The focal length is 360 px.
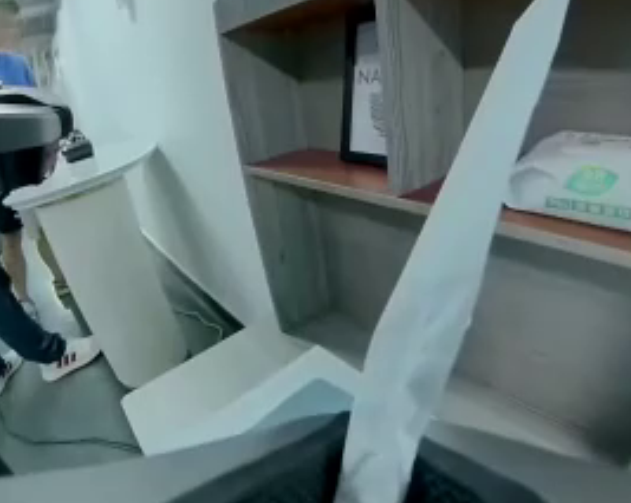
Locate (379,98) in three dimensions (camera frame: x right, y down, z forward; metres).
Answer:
(0.080, -0.198, 0.429)

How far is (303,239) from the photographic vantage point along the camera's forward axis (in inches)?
27.15

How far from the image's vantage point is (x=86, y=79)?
238.4cm

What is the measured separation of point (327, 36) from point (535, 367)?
0.58m

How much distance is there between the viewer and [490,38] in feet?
1.04

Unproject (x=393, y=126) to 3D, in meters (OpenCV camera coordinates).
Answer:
(0.071, -0.116, 0.313)

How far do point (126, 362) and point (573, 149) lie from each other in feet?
4.55

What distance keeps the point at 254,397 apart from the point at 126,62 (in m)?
1.56

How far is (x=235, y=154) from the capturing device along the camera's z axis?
87.0 centimetres

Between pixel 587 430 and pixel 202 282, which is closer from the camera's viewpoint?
pixel 587 430

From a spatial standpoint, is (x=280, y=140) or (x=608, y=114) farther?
(x=280, y=140)

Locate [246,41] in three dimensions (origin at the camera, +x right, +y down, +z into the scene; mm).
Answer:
(-112, -322, 499)

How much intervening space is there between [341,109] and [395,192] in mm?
250

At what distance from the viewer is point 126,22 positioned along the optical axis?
1219 mm

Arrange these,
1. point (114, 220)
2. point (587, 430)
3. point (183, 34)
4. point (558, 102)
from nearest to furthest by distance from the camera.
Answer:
point (558, 102) < point (587, 430) < point (183, 34) < point (114, 220)

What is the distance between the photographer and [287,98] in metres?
0.57

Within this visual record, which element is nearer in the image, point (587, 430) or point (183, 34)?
point (587, 430)

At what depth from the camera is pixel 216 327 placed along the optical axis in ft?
5.11

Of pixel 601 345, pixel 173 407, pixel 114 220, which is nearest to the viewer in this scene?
pixel 601 345

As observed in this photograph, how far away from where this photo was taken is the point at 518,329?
1.431 ft

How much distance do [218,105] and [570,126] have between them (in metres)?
0.78

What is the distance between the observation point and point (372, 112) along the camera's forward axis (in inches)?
17.35

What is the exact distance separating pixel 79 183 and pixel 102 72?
144.4 centimetres
